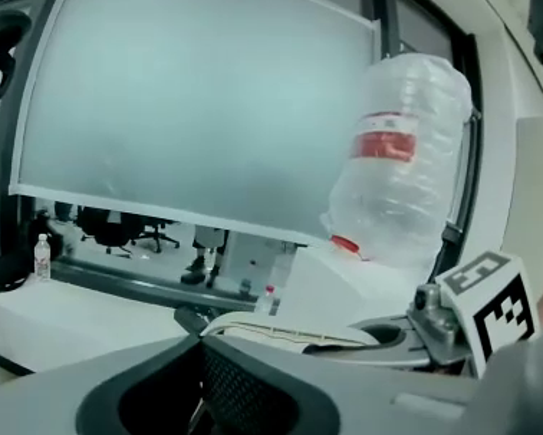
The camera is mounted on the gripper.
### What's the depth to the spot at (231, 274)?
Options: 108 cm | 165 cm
108 cm

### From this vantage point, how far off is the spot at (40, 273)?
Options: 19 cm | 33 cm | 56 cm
56 cm

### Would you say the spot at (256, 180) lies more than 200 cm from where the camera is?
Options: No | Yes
No

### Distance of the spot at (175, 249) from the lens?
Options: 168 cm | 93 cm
93 cm

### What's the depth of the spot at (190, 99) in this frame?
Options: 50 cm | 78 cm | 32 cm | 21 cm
78 cm

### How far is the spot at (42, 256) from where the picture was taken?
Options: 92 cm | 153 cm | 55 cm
55 cm

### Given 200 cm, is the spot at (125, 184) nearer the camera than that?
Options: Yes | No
Yes

